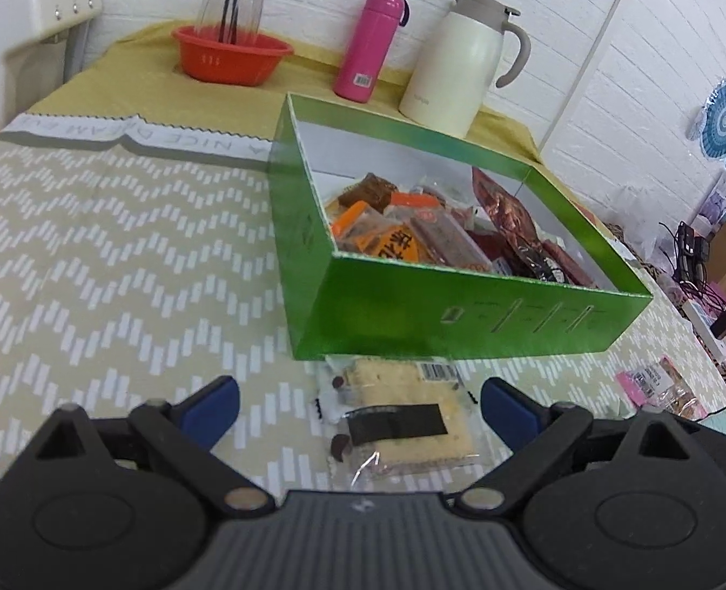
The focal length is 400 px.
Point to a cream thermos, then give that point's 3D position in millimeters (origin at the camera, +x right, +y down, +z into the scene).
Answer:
(462, 65), at (158, -364, 552)

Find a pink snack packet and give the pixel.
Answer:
(656,381)

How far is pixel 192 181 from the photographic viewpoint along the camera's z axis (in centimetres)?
27.6

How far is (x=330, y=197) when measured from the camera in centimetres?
31.3

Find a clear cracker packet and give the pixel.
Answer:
(402, 423)

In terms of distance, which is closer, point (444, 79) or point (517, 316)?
point (517, 316)

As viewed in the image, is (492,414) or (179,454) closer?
(179,454)

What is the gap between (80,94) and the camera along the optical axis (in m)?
0.33

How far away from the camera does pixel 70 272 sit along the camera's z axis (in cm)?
17.7

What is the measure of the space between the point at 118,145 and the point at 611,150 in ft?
3.42

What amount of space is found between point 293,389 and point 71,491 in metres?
0.14

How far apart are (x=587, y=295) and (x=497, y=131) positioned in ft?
2.04

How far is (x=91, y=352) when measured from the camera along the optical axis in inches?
6.03

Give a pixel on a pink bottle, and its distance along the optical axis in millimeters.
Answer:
[372, 53], 552 millimeters

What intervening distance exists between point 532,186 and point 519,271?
0.561ft

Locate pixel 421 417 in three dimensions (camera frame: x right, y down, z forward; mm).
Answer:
(27, 57, 180)

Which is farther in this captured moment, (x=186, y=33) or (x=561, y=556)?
(x=186, y=33)

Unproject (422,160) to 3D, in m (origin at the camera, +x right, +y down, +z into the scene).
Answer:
(0.056, -0.126, 0.362)

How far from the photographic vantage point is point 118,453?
0.08 meters

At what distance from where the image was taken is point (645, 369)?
27.7 centimetres

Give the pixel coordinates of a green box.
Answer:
(468, 311)

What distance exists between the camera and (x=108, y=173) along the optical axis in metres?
0.24
